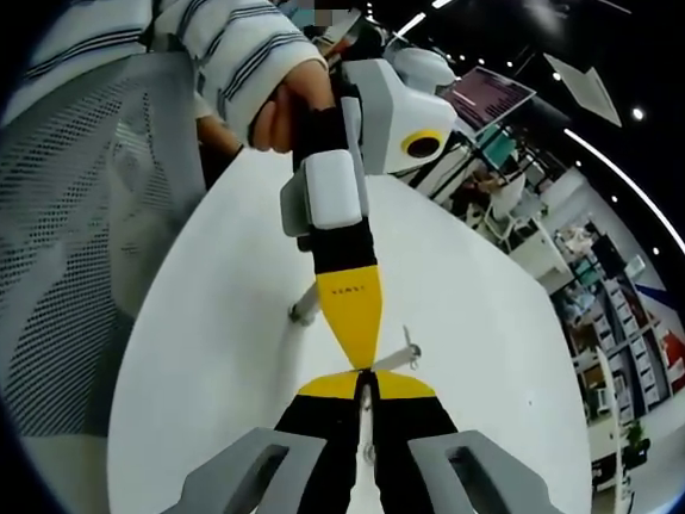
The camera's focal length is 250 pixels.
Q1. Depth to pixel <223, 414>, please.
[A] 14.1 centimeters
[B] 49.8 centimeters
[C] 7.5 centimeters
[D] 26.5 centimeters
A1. A

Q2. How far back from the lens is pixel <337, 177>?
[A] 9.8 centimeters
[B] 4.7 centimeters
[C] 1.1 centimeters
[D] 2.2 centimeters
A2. A

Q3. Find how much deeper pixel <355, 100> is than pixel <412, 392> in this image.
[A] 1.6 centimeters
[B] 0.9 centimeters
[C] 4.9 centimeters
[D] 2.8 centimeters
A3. D

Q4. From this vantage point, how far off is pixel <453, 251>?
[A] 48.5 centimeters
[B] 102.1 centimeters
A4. A

